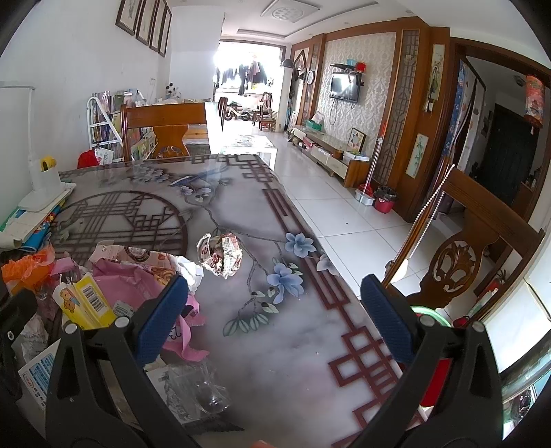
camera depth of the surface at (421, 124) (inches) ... 65.9
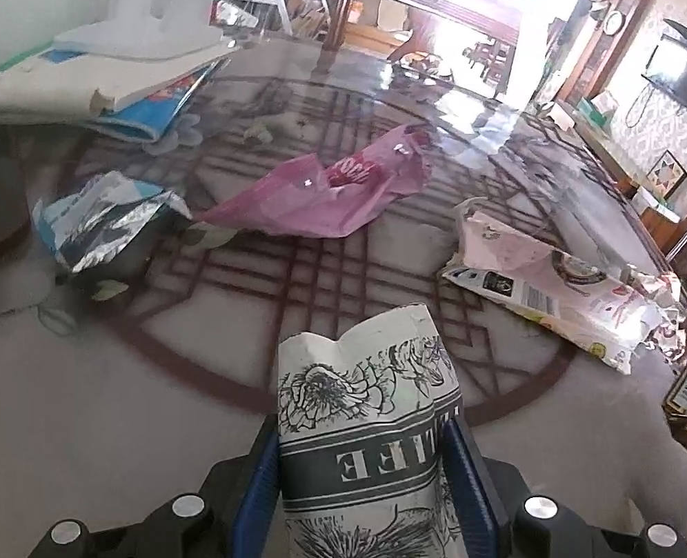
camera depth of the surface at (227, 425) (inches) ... 6.4
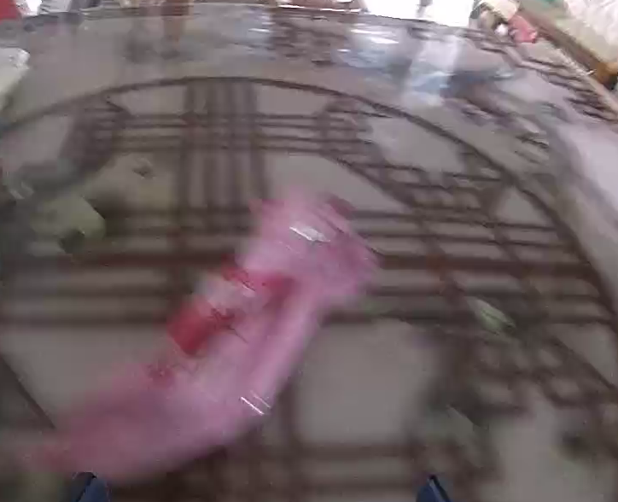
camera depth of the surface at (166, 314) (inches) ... 8.5
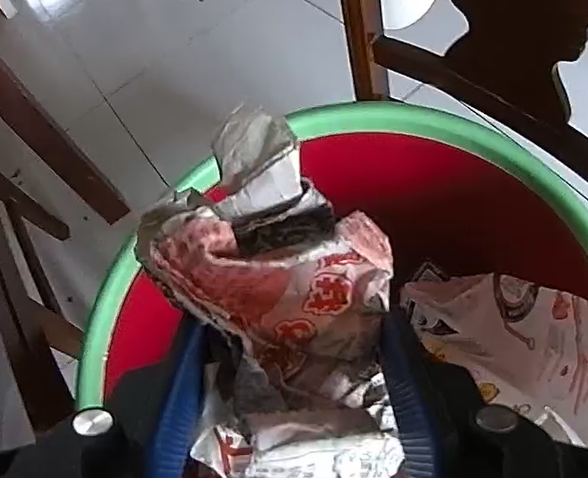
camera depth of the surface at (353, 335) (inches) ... 4.4
